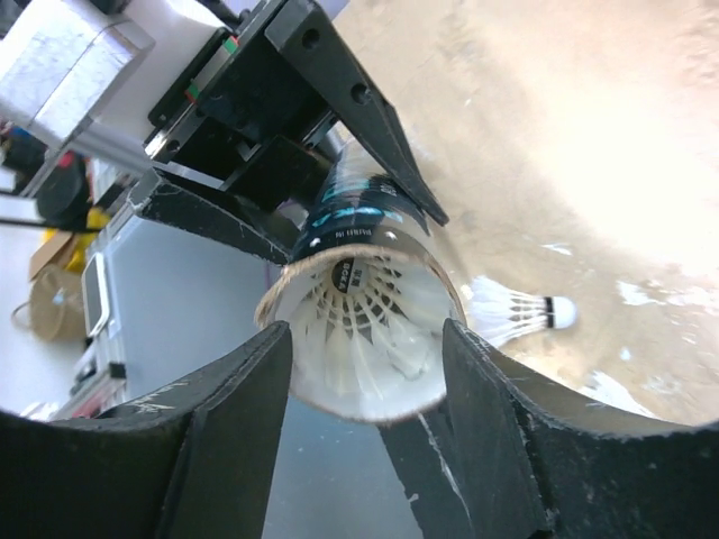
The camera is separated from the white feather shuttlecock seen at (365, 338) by 0.170 m.
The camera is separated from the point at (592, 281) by 0.363 m.
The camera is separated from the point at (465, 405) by 0.111 m.
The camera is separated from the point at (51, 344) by 2.277 m.
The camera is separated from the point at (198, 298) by 0.647 m.
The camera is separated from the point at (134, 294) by 0.753 m.
